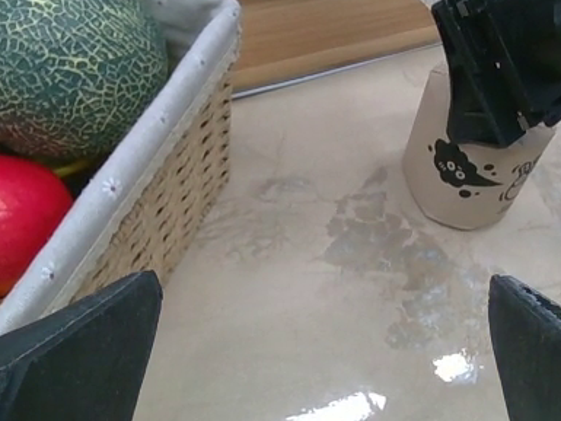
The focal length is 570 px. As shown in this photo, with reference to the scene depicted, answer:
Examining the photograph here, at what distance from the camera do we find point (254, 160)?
0.511 meters

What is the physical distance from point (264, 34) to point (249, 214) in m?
0.217

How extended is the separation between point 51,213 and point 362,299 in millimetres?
232

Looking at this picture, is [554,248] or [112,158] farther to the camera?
[554,248]

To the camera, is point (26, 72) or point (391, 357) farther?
point (391, 357)

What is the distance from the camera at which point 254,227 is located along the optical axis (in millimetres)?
472

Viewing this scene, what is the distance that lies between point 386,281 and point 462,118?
0.146 meters

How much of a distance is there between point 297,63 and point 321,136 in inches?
3.49

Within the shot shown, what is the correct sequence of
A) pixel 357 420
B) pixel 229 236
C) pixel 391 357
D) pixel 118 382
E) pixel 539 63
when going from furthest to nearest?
pixel 229 236 > pixel 391 357 > pixel 357 420 > pixel 539 63 > pixel 118 382

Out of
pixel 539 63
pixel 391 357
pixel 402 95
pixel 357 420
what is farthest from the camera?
pixel 402 95

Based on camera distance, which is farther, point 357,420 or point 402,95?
point 402,95

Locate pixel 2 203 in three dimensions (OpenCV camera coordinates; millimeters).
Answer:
(-140, -4, 306)

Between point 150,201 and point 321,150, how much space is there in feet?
0.724

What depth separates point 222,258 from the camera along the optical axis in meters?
0.454

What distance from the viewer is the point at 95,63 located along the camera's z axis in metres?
0.300

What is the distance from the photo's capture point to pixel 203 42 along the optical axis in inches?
12.87

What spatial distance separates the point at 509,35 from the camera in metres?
0.310

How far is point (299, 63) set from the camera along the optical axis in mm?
571

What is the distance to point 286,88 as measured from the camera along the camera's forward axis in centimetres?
56.6

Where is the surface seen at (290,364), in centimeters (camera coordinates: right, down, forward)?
(0.8, 11.0, 41.0)

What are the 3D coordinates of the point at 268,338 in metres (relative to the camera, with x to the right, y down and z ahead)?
(-0.007, 0.093, 0.420)

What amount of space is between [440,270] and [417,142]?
108 millimetres

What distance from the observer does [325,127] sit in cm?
54.0
